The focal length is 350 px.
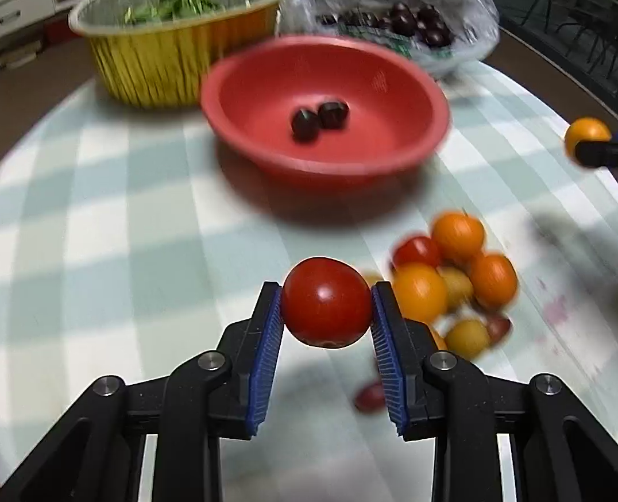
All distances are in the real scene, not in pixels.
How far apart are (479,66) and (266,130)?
35.9 centimetres

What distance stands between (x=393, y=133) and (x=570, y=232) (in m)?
0.196

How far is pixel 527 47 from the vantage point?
1722 mm

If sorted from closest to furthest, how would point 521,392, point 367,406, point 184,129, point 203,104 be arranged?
point 521,392, point 367,406, point 203,104, point 184,129

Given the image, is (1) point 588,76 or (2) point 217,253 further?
(1) point 588,76

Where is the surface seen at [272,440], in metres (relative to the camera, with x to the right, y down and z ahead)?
(-0.020, 0.103, 0.171)

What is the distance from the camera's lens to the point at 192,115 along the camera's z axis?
1.016 ft

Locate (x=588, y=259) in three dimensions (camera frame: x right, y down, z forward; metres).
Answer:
(0.252, 0.018, 0.249)

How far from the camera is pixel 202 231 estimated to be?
0.240 metres

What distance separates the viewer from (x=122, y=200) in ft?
0.816

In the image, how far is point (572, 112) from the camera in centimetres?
129.4

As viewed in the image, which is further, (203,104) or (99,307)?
(203,104)

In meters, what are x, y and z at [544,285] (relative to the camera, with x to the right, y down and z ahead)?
(0.183, 0.033, 0.233)

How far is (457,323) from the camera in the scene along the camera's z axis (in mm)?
194

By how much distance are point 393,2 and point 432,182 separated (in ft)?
1.020

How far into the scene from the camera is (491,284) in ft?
0.662

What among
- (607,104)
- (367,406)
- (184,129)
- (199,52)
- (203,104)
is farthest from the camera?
(607,104)

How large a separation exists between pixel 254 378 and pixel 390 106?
0.964 feet

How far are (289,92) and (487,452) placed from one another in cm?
33.4

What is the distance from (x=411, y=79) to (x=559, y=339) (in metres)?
0.253

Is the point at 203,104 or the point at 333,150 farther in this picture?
the point at 333,150

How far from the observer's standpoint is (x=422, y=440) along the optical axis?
174mm

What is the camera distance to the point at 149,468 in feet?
0.492
